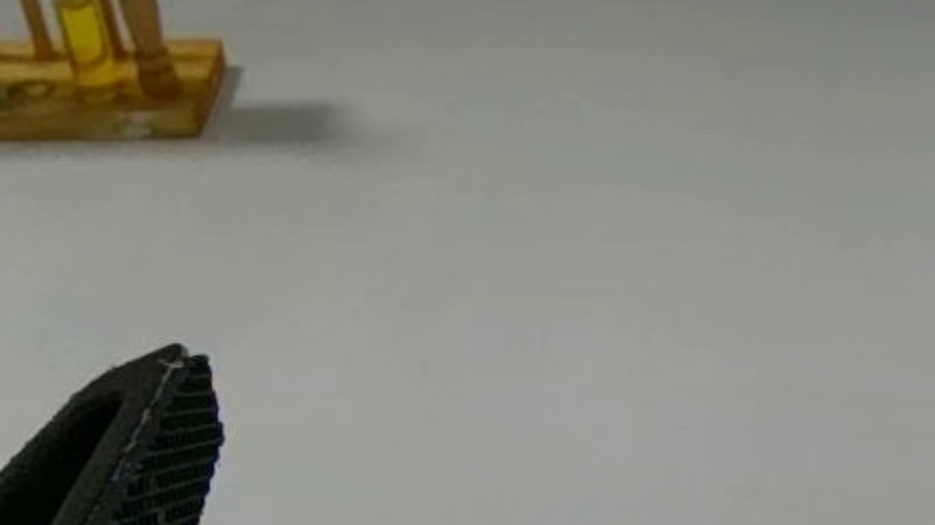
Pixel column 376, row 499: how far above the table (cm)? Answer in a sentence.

Its height is 0.0cm.

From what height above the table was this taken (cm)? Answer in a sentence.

The camera is at 28.1cm.

